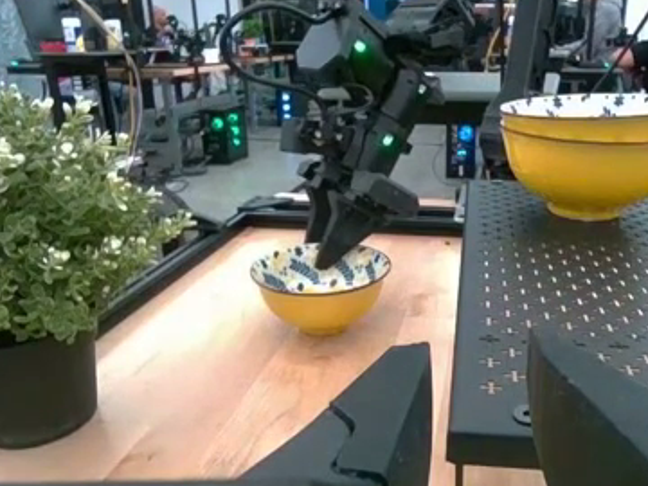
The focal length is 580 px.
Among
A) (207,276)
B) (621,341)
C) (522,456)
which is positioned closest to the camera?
(522,456)

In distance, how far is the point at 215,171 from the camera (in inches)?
150.09

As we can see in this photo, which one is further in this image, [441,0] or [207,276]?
[207,276]

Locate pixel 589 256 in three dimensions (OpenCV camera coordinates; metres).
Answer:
(0.144, 0.007, 0.298)

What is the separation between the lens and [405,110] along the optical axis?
0.537 m

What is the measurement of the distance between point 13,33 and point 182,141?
1073mm

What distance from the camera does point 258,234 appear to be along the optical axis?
767 mm

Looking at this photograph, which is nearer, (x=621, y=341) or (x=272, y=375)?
(x=621, y=341)

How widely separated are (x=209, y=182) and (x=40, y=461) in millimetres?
3250

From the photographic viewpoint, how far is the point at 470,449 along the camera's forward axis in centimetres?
17.4

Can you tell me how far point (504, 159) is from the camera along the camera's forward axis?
2.301 feet

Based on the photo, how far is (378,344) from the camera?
1.608 ft

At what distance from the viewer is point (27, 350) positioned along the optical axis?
1.218 ft

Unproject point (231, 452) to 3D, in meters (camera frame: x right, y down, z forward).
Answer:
(-0.057, 0.132, 0.379)

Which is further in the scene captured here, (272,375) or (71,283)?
(272,375)

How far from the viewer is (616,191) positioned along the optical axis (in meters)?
0.342

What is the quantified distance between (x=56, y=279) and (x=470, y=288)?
0.220m

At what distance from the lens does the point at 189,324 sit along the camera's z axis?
546 millimetres

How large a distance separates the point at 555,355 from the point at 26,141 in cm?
31.3

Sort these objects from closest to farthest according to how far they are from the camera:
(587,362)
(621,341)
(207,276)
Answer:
(587,362) → (621,341) → (207,276)

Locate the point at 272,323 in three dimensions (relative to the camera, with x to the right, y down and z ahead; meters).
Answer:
(-0.044, 0.072, 0.539)

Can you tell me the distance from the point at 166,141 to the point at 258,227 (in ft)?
10.645

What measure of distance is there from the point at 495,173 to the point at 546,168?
1.230 ft
